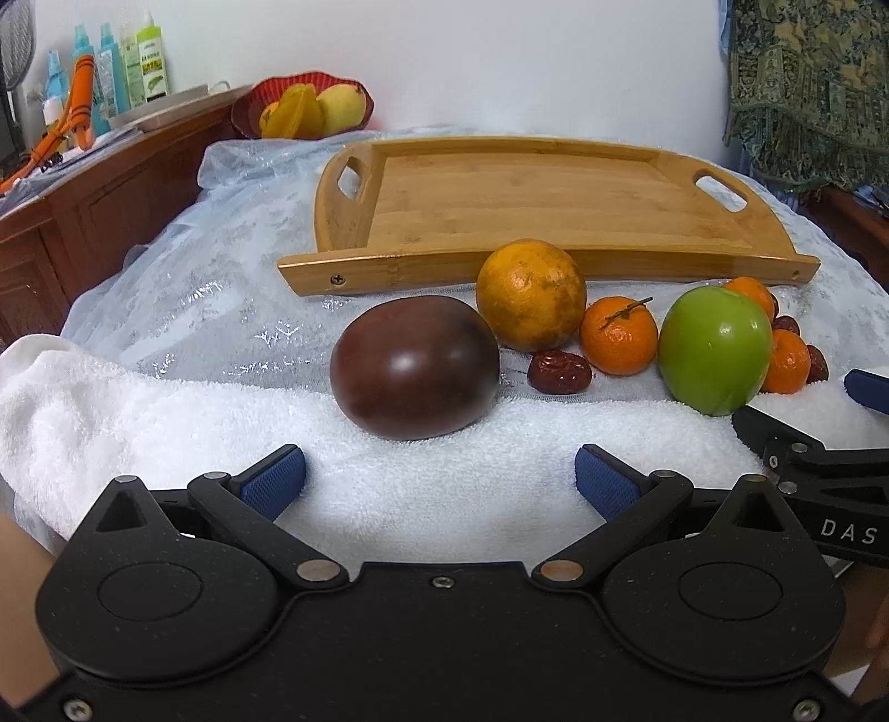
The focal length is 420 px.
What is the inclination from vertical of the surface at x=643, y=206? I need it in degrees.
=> 86 degrees
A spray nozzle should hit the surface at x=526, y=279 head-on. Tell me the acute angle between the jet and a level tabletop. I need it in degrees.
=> 53 degrees
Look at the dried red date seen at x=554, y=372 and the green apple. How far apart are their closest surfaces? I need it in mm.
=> 33 mm
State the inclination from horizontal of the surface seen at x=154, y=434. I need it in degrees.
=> 6 degrees
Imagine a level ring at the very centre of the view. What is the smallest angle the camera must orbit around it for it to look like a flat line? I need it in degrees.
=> 46 degrees
